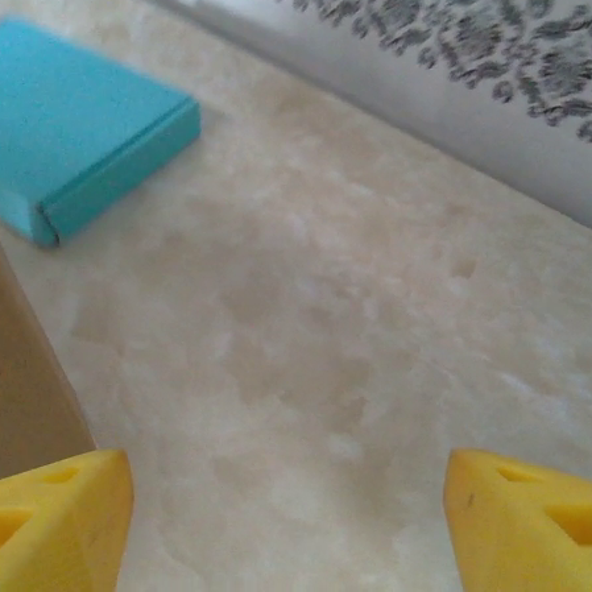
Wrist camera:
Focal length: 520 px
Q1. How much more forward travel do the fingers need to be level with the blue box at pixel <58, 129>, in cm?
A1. 26.5 centimetres

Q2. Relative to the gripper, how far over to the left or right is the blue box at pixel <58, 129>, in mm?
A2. 143 millimetres left

